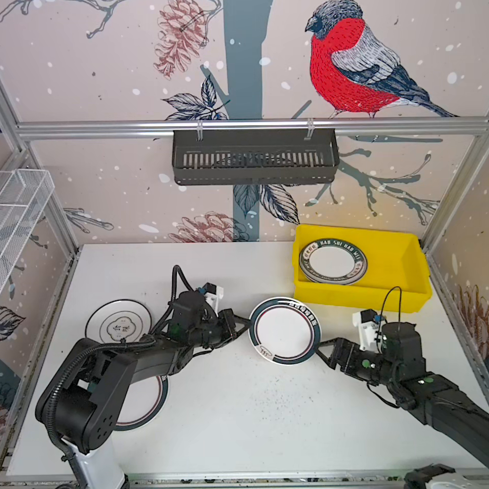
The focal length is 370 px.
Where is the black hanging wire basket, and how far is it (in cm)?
(213, 158), 110.4 cm
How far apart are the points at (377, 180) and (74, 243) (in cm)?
100.1
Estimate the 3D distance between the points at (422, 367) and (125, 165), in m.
0.90
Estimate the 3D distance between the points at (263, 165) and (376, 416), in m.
0.73
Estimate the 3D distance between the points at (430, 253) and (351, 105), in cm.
61.5
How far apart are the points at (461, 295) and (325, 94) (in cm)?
70.3
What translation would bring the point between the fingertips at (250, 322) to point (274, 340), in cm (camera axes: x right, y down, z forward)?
5.8, 4.4, 0.0
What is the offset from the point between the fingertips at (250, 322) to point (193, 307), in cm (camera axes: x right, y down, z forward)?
-12.5, -5.0, -16.4
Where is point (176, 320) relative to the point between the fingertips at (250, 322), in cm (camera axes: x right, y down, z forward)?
-16.1, -2.5, -15.8
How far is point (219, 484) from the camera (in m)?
0.80
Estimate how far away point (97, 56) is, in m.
0.84
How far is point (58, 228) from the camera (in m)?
1.21
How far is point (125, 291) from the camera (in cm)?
113.0
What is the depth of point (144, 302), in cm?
110.0
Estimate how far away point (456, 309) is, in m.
1.13
